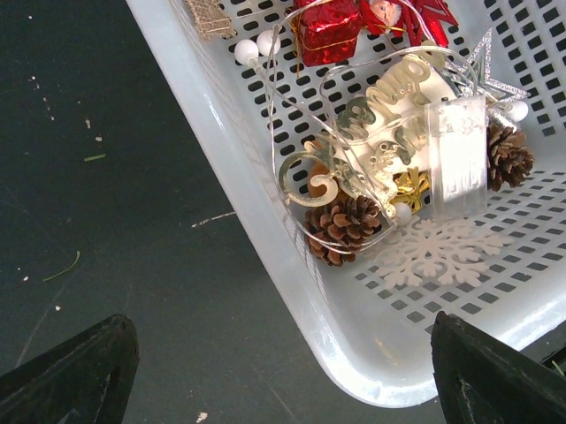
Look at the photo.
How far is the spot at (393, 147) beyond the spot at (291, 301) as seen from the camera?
That's about 9.0 cm.
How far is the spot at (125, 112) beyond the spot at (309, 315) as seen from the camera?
That's about 8.8 cm.
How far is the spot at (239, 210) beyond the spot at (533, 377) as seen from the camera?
That's about 6.8 cm.
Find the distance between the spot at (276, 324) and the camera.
Depth: 23.5 cm.
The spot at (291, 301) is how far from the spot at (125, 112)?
I get 16.8 cm.
